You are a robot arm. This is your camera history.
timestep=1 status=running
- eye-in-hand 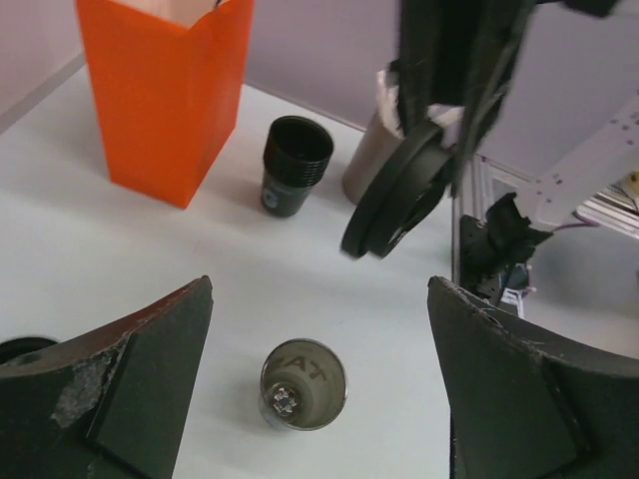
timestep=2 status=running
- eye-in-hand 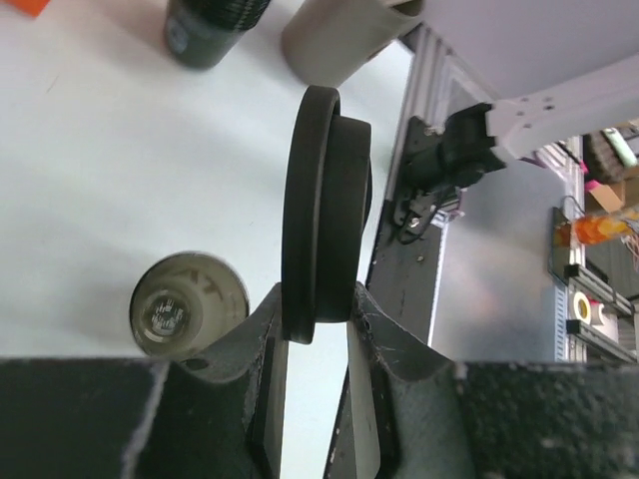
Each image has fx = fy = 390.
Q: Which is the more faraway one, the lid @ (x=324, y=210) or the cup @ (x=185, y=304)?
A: cup
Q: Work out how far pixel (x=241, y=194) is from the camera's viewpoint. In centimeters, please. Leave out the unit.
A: 43.4
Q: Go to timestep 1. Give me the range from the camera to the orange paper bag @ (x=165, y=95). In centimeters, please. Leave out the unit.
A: 41.4
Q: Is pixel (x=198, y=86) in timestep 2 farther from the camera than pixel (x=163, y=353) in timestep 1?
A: Yes.
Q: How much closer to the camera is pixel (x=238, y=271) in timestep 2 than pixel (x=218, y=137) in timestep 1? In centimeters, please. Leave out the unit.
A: 17.5
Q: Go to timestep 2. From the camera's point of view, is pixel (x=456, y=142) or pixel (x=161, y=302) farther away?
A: pixel (x=456, y=142)
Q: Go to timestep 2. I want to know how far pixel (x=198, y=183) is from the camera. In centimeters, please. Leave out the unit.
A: 40.8
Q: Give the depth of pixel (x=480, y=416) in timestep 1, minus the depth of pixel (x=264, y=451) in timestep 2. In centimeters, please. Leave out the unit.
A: 2.4
